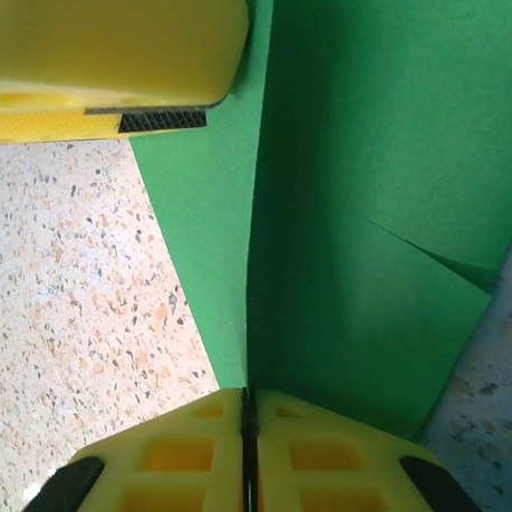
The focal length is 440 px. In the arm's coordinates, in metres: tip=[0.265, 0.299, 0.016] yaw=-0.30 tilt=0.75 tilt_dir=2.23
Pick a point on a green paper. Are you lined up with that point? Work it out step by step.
Green paper: at (199, 172)
Spot straight below the gripper: (270, 399)
Offset right in the image ≈ -0.018 m
Offset up in the image ≈ 0.052 m
Image right, in the arm's axes = (cos(yaw), sin(yaw)) = (cos(-0.30), sin(-0.30)) = (0.955, -0.296)
Image up, in the arm's axes = (-sin(yaw), cos(yaw)) = (0.296, 0.955)
Move = offset right × image right + offset up × image up = -0.018 × (0.955, -0.296) + 0.052 × (0.296, 0.955) = (-0.002, 0.055) m
Goal = tip + move = (0.265, 0.299) + (-0.002, 0.055) = (0.263, 0.354) m
Distance to move = √((-0.002)² + 0.055²) = 0.055 m
Lined up (within 0.02 m)? 0.055 ≥ 0.02, so no
